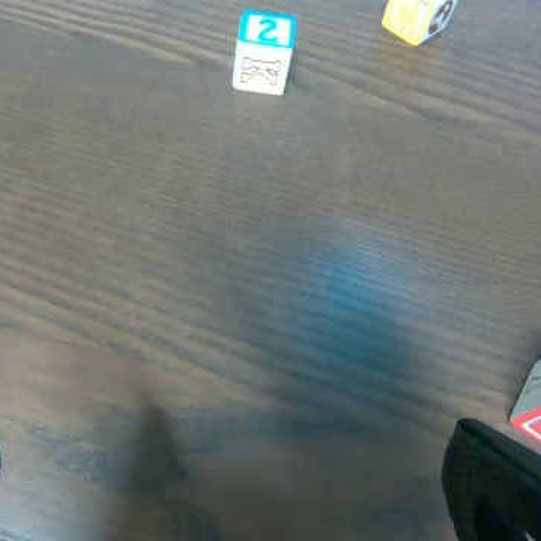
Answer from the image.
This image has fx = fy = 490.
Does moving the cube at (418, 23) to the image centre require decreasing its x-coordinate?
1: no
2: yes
2: yes
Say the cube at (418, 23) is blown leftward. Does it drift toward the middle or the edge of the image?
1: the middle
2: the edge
1: the middle
